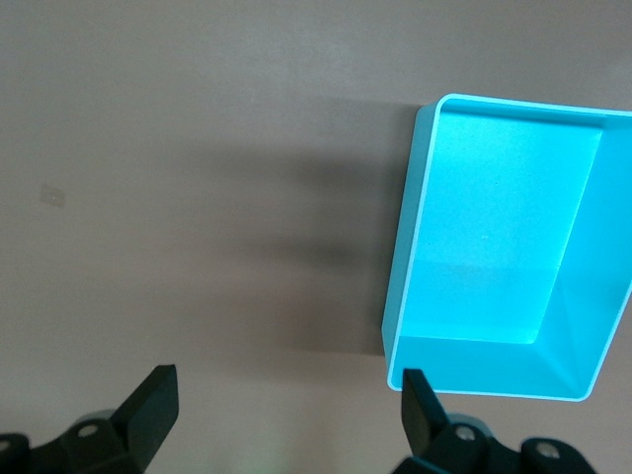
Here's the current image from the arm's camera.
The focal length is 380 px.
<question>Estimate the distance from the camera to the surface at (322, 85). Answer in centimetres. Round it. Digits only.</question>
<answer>43</answer>
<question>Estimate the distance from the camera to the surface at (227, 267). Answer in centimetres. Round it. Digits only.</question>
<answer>50</answer>
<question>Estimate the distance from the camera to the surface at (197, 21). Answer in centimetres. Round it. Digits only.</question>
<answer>41</answer>
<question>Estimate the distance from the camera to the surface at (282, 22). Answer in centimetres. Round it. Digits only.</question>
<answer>41</answer>
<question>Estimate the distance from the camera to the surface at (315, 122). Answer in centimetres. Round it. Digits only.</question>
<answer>44</answer>
